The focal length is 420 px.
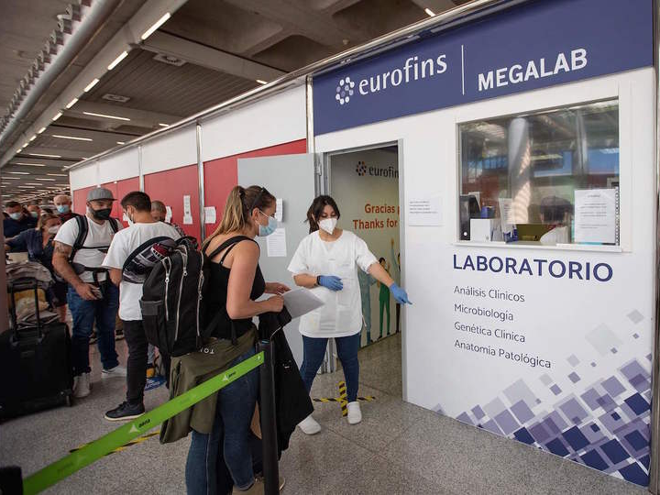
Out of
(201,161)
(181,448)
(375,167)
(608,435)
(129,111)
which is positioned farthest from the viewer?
(129,111)

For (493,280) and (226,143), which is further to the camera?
(226,143)

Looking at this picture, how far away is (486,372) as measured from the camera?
2654mm

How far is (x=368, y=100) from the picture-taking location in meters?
3.20

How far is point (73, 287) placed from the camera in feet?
10.9

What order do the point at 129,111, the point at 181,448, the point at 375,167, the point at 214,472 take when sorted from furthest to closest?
the point at 129,111, the point at 375,167, the point at 181,448, the point at 214,472

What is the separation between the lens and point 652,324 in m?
2.05

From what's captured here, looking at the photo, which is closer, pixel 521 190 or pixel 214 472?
pixel 214 472

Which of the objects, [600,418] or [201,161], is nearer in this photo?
[600,418]

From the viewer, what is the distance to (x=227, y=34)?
6.39 m

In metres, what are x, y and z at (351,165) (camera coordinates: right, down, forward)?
(0.21, -0.80, 4.10)

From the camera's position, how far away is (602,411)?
87.1 inches

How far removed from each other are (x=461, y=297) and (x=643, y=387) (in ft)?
3.37

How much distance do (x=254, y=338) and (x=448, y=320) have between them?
1.54m

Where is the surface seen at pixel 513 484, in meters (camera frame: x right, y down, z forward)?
(0.95, 1.22, 2.16)

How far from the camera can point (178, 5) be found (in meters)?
4.40

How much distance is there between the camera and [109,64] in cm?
598

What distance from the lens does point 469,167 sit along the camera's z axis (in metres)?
2.76

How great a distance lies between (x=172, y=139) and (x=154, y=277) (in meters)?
4.87

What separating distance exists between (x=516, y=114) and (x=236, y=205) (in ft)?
5.66

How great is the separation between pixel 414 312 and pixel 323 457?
1148 mm

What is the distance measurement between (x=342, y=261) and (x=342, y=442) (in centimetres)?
113

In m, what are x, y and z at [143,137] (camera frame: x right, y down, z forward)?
(-2.87, -1.68, 6.47)
